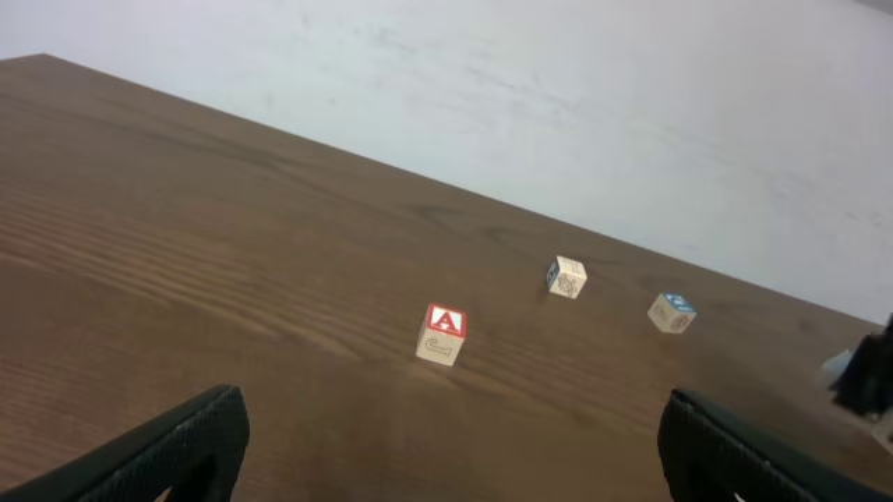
Q1. How far is the white block from the end of the gripper fingers? (in meters) Number only.
A1. 0.381

